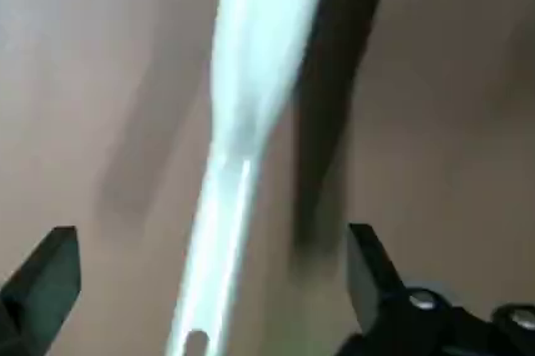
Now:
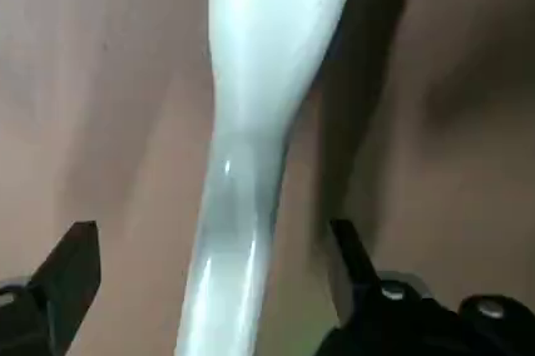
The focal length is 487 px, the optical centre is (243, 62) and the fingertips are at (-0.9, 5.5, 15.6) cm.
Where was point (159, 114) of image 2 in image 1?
[176, 138]
